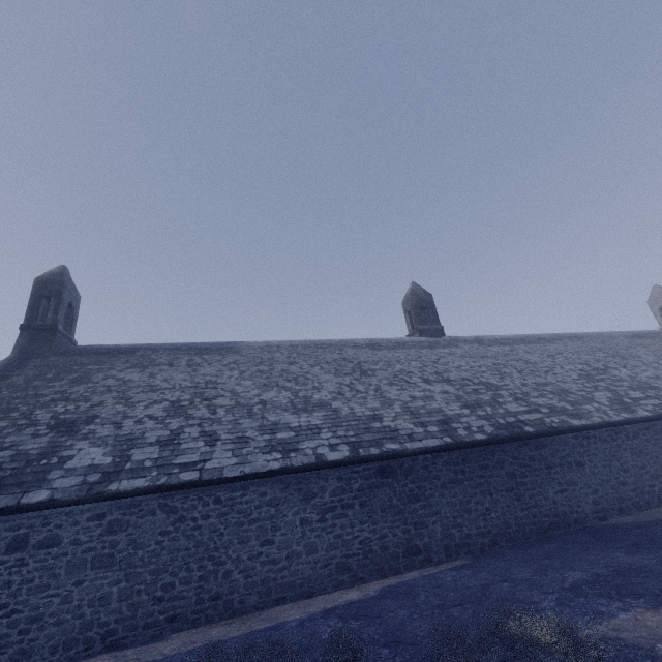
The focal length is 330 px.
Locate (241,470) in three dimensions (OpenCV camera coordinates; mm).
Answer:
(-2245, 3491, 8305)

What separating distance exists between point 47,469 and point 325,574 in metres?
7.10

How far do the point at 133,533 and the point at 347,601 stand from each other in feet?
16.2

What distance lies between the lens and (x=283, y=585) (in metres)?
7.66

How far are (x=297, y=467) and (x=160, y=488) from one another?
10.5 ft

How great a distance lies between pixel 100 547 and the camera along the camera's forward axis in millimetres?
7102

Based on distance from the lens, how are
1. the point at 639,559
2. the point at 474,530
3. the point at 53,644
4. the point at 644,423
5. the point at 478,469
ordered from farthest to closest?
the point at 644,423 → the point at 478,469 → the point at 474,530 → the point at 639,559 → the point at 53,644

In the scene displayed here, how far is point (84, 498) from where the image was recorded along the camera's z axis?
23.7 feet

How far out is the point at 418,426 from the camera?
10.8m

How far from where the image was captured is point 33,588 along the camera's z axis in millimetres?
6594

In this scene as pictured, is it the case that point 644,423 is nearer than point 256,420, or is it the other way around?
point 256,420

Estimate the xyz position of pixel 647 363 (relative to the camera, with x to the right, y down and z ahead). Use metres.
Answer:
(17.39, 1.79, 18.22)

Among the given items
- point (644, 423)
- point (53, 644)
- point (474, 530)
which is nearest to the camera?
point (53, 644)

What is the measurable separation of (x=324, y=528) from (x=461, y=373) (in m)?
9.72

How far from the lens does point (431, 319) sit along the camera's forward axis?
2042 cm

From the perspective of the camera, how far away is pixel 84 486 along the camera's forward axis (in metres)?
7.46

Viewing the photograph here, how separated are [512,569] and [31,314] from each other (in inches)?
741

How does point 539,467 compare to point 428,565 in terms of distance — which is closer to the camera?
point 428,565

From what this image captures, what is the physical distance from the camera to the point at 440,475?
9703 millimetres

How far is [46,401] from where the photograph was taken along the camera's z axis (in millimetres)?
10383

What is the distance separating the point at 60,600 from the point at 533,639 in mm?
8450

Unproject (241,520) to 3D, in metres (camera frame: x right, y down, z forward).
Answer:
(-2.15, 4.57, 7.96)

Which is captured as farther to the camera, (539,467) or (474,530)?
(539,467)
